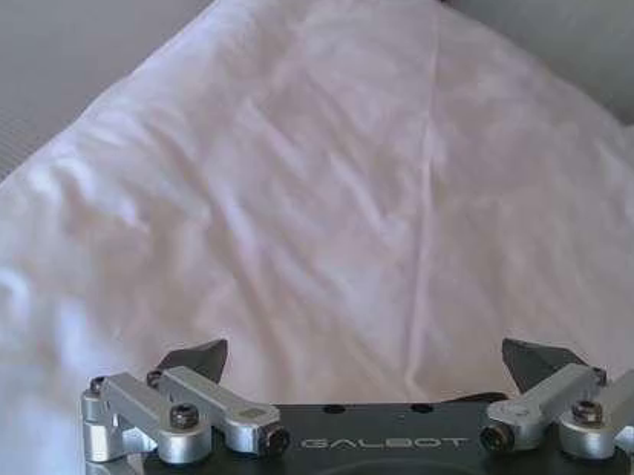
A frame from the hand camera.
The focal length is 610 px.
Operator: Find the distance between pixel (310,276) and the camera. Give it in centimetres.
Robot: 47.0
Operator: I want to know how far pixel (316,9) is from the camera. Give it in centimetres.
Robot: 93.5
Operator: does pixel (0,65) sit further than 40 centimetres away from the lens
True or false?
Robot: true
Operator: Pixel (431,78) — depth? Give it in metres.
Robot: 0.905
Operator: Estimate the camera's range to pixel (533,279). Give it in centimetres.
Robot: 63.3
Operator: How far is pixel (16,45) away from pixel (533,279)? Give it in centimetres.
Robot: 70.8
